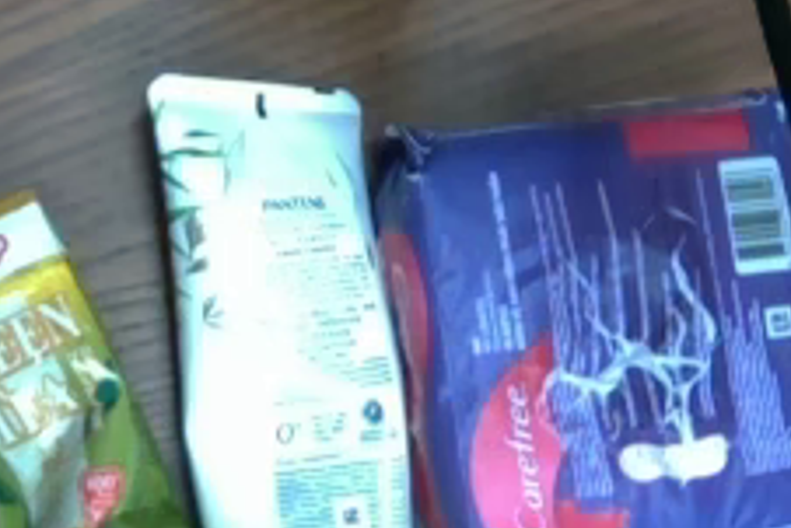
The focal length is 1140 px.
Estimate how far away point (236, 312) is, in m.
0.317
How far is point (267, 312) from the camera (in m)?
0.318
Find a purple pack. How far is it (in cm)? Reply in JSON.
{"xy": [635, 452], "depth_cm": 30.3}
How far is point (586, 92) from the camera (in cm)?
37.8
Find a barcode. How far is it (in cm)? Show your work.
Location: (761, 222)
Endpoints: (748, 160), (767, 270)
Size in pixels = sqrt((767 - 748)**2 + (270 - 160)**2) = 112 px
Physical size ~ 3.1 cm
Depth = focal length * physical size / size in pixels = 1140 * 3.1 / 112 = 31.6 cm
